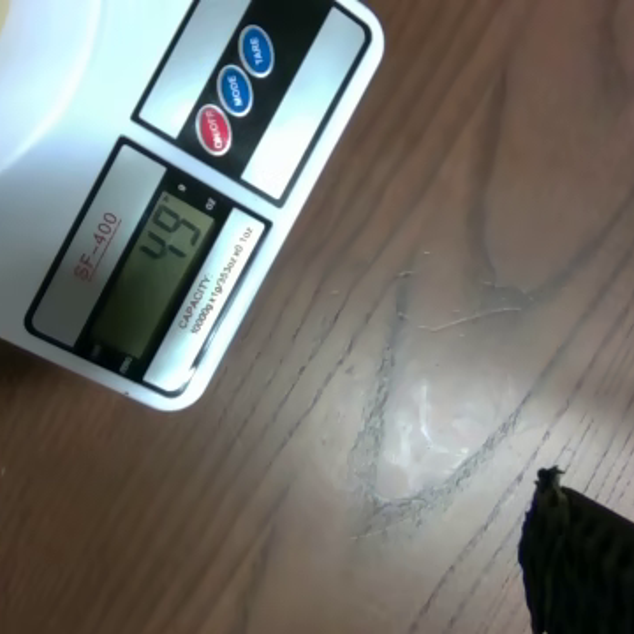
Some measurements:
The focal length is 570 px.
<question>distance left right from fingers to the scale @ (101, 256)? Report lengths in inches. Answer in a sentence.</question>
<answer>Taken left-right from the claw, the scale @ (101, 256) is located 1.9 in left.</answer>
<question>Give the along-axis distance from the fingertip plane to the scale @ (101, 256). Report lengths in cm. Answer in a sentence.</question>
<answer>Depth-wise, along the approach, the scale @ (101, 256) lies in front of the fingers by 10.1 cm.</answer>
